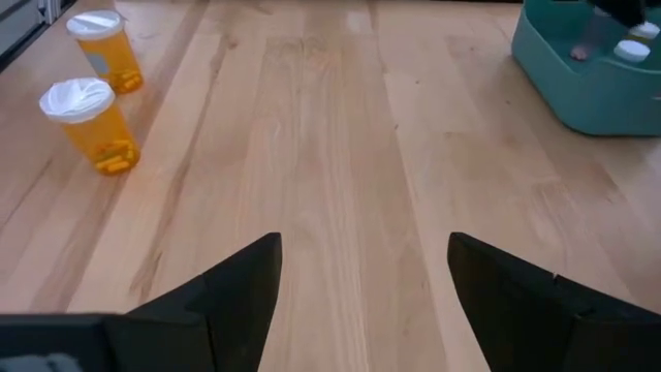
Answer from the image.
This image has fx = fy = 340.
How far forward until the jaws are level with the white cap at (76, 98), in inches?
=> 5.8
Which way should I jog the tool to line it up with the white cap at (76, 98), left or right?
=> left
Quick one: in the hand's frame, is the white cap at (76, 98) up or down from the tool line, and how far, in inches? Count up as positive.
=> 1.3
